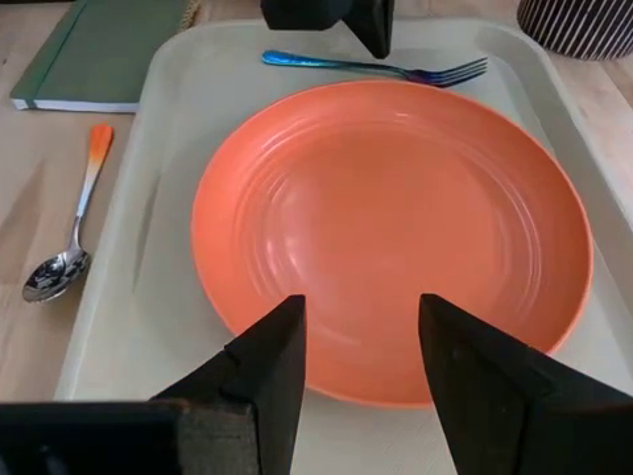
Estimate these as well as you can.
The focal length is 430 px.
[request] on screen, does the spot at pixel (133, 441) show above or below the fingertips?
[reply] below
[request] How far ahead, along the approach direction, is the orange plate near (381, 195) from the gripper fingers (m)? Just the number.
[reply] 0.196
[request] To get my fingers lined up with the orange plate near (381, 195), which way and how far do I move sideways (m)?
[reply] right 0.028
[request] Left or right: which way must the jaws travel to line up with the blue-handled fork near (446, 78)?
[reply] right
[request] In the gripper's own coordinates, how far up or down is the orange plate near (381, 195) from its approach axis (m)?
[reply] down 0.023
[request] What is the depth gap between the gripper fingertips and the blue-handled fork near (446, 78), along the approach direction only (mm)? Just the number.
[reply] 318
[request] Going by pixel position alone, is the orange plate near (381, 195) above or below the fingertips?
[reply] above
